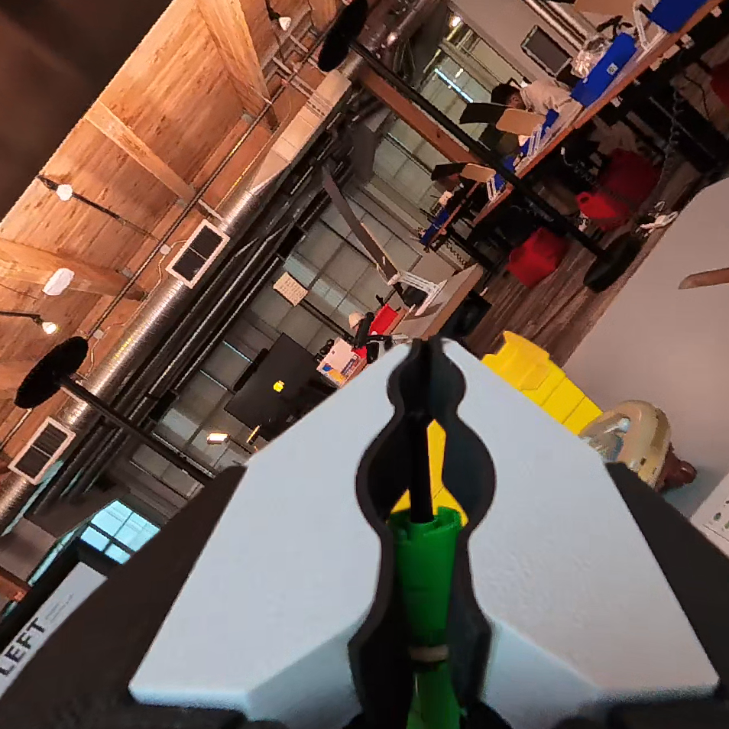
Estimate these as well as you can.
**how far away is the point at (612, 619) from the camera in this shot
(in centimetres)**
~6.6 centimetres

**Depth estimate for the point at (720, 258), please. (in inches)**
~22.9 inches

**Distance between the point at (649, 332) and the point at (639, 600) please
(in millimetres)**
~616 millimetres

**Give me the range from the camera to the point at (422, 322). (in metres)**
~2.058 metres

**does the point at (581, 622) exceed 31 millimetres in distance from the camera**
yep

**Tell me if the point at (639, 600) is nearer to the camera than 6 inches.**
yep

